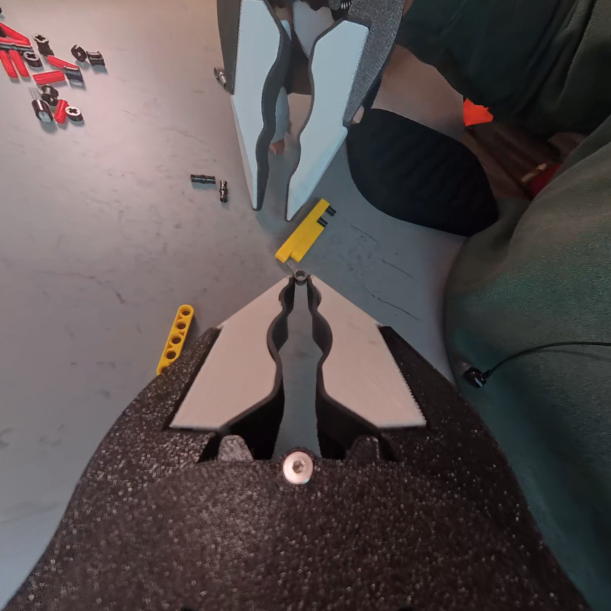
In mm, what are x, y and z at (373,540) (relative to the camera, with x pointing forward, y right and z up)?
(43, 11, -39)

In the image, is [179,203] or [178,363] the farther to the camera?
[179,203]

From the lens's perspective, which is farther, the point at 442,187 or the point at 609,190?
the point at 442,187

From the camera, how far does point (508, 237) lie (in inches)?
9.59

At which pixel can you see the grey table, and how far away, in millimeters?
(115, 214), 151 millimeters

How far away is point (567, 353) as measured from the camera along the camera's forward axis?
0.484 feet

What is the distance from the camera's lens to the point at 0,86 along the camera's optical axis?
0.492 feet

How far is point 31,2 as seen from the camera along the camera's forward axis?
175 mm

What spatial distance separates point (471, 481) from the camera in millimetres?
54

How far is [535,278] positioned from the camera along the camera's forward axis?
17.1cm

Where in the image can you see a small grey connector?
(300, 274)

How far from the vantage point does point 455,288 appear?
0.734 feet

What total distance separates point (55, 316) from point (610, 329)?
0.29 m

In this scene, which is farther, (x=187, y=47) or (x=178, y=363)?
(x=187, y=47)

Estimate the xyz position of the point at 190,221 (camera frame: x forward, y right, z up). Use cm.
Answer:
(16.7, -7.5, 5.5)

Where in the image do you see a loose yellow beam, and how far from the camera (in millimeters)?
(175, 339), 140 millimeters

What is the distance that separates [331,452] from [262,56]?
22.5cm

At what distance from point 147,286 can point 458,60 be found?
1.123 ft

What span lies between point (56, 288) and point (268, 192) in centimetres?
14.3

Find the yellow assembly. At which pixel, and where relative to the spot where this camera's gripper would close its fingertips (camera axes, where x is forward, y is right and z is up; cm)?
(302, 231), offset (3.8, -0.2, 4.1)

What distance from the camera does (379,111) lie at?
259 mm
